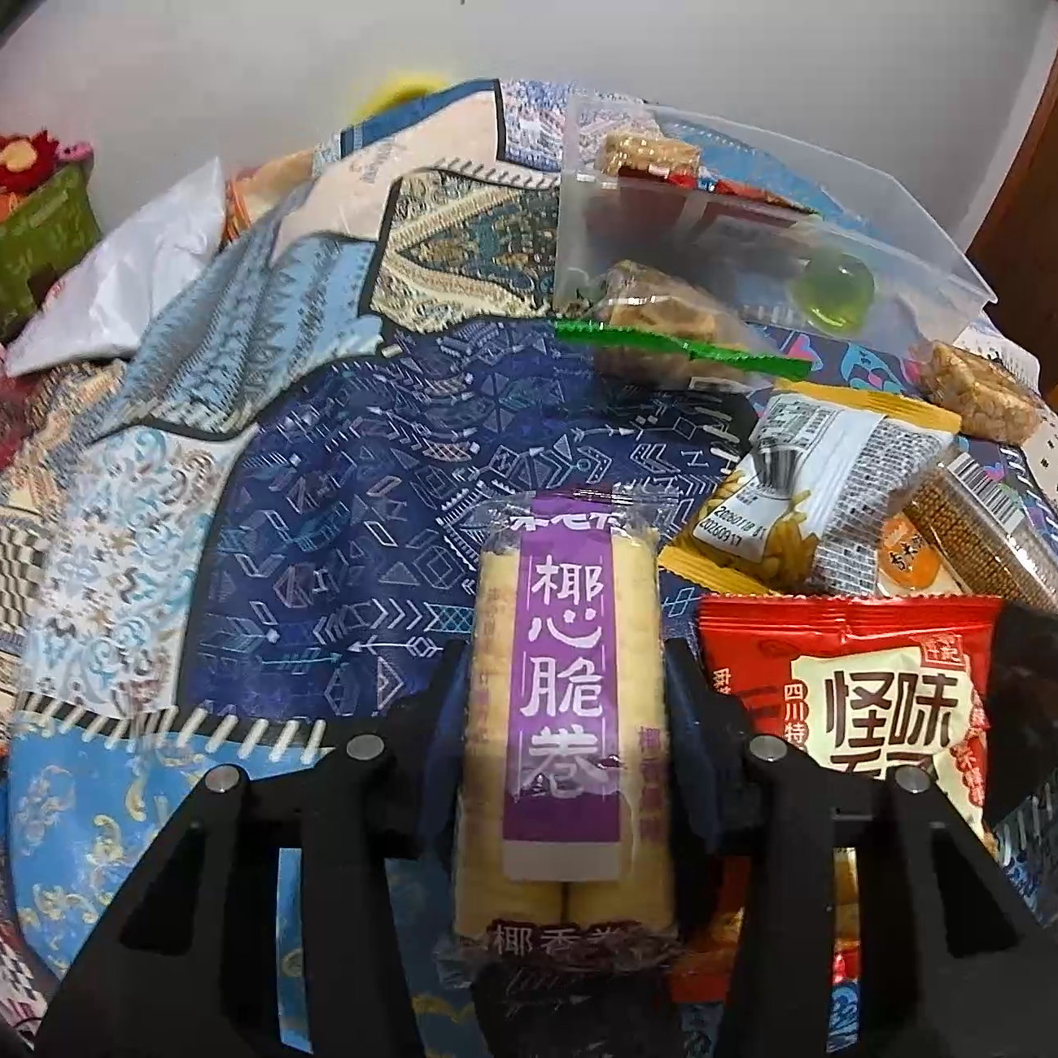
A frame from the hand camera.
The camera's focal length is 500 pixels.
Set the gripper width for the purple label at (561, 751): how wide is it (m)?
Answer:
Close to 0.021 m.
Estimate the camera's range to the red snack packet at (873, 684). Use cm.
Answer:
9.3 cm from the camera.
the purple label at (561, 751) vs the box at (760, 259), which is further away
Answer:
Looks like the box.
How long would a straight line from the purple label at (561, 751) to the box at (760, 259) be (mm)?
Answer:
About 222 mm apart.
